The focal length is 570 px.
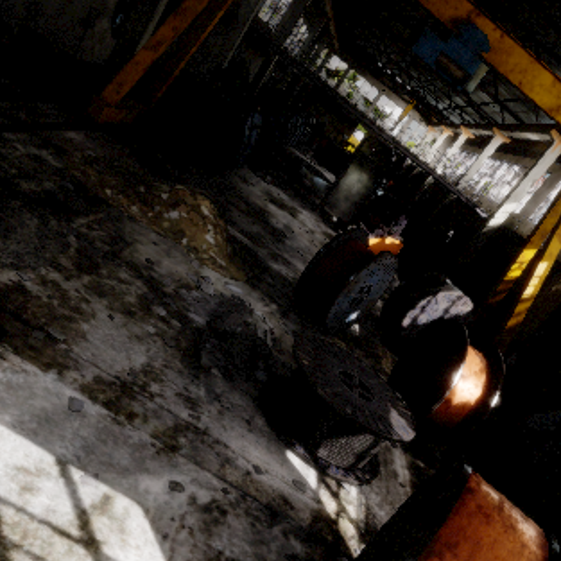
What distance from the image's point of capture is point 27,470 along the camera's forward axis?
14.8 ft

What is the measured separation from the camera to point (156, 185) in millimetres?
11750

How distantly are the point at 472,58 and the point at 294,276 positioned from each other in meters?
6.38

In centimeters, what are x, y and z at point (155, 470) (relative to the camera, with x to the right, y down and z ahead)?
(-119, 183, 533)

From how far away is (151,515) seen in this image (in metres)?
4.81

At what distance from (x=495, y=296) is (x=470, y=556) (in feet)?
44.8

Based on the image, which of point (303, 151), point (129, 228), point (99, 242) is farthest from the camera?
point (303, 151)

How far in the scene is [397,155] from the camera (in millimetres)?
64446

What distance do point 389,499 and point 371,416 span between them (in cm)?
132

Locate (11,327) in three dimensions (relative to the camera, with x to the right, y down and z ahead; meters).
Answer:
(-2.72, 0.52, 6.01)

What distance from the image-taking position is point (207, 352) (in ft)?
26.3

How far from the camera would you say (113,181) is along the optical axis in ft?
37.4

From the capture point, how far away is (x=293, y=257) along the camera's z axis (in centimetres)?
1549

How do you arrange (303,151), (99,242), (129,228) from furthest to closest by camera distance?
1. (303,151)
2. (129,228)
3. (99,242)

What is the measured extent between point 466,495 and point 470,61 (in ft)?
40.2

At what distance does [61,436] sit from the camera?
16.6 feet

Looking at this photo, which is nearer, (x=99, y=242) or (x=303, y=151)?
(x=99, y=242)

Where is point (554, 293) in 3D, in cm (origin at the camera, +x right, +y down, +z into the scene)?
(738, 40, 1512)

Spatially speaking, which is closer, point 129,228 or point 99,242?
point 99,242

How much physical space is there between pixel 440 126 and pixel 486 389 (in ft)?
161

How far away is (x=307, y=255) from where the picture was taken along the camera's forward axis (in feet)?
54.7

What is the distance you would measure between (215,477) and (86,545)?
1758 millimetres
